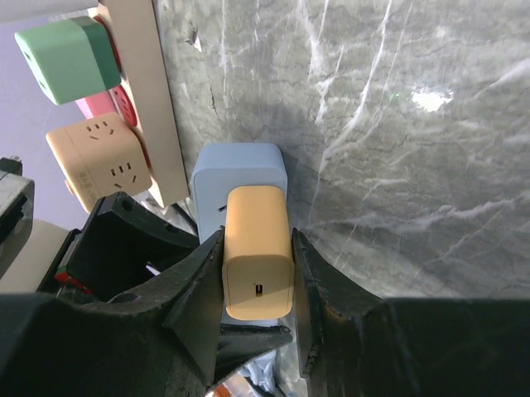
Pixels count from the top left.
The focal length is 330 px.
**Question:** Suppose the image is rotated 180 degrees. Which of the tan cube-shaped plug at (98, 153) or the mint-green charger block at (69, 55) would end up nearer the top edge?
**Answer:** the tan cube-shaped plug

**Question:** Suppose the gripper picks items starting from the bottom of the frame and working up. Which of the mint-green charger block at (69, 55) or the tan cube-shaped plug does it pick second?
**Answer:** the mint-green charger block

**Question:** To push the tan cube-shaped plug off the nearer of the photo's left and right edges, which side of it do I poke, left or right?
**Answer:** right

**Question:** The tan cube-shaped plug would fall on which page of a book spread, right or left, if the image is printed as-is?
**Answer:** left

